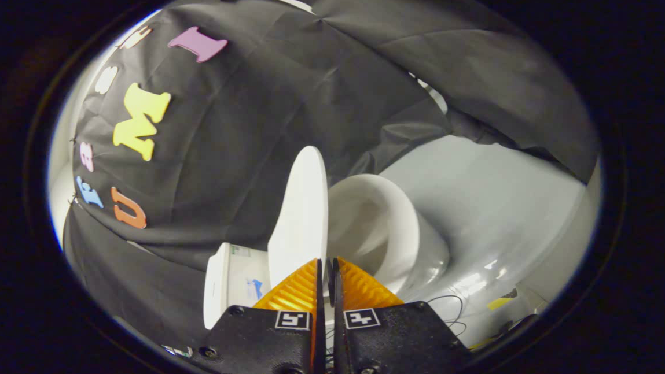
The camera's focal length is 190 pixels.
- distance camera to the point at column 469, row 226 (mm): 476
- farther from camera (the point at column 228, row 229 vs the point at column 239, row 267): point at column 228, row 229
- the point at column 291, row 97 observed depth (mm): 762
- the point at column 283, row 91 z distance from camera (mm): 727
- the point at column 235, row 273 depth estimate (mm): 455
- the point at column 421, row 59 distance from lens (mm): 383
